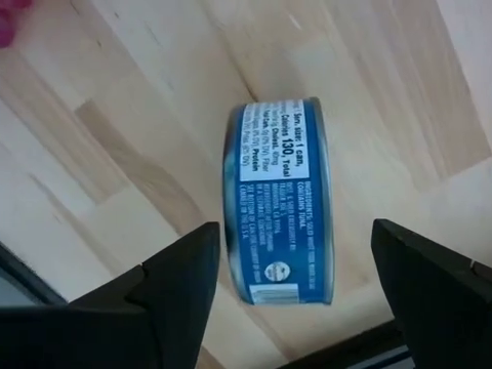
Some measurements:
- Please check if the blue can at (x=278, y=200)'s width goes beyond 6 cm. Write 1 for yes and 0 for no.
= 0
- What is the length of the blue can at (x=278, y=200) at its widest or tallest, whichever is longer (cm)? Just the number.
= 7.0
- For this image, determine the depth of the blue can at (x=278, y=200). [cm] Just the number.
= 10.1
